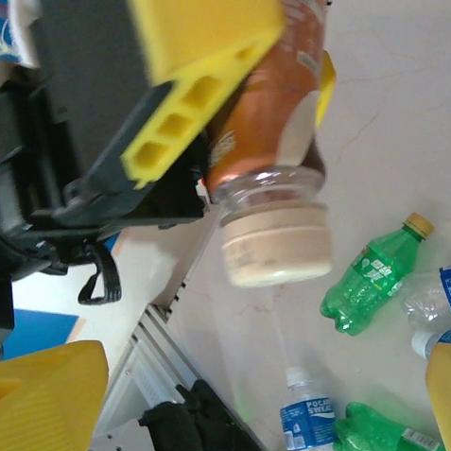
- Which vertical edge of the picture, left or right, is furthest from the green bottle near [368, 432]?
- left
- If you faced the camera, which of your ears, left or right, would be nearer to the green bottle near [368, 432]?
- left
